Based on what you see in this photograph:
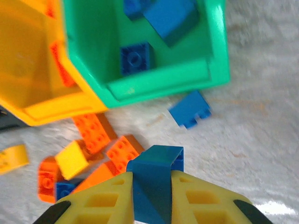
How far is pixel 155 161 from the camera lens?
3.30 inches

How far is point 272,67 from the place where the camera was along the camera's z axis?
16.4 centimetres

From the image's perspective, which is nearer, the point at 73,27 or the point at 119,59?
the point at 73,27

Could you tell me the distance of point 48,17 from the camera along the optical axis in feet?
0.877

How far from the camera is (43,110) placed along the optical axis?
0.698 feet

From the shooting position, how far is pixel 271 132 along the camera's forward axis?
0.162 m

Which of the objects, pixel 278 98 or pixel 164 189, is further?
pixel 278 98

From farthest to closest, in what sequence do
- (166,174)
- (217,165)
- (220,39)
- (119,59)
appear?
(119,59)
(217,165)
(220,39)
(166,174)

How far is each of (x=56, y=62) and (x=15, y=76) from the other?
0.050 m

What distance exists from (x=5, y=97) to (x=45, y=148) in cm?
9.6

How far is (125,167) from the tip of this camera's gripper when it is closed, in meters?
0.103

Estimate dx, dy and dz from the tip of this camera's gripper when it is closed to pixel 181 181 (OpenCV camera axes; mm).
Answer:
(13, -5, -12)

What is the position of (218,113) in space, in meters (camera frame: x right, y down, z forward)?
(0.067, 0.001, 0.180)

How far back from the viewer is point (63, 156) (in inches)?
8.44

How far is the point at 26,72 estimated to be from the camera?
232 mm

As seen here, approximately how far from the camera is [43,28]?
10.52 inches

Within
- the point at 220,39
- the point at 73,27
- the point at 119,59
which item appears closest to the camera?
the point at 220,39

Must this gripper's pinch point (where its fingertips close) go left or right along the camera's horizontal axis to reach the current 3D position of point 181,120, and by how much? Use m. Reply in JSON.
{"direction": "right", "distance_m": 0.027}

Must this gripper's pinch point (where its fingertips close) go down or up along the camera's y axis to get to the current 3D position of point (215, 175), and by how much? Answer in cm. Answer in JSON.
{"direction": "down", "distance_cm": 2.7}

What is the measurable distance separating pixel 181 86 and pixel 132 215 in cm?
11.1

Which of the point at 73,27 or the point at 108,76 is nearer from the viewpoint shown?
the point at 73,27

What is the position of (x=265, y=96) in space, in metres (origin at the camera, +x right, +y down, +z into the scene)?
(0.105, -0.014, 0.165)

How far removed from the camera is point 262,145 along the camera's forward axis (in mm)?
165

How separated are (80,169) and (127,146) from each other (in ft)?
0.204

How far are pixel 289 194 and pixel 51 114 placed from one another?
254mm

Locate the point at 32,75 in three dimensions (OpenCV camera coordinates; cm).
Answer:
(-15.5, -4.9, 23.9)

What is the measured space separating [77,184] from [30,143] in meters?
0.121
